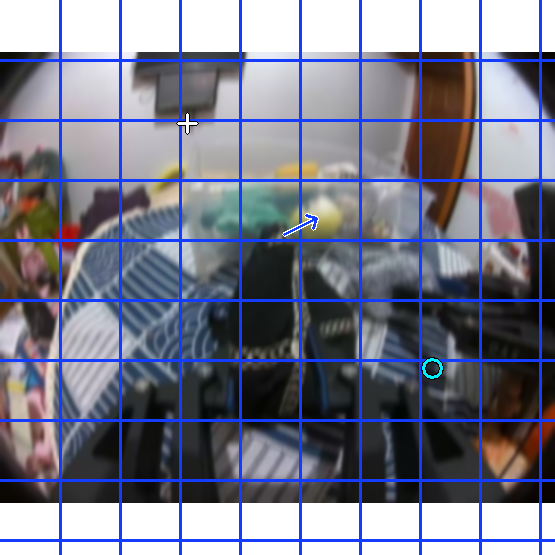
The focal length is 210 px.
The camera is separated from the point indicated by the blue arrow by 6.4 inches.
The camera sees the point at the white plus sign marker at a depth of 40.6 inches.
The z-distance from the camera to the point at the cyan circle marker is 4.9 inches.
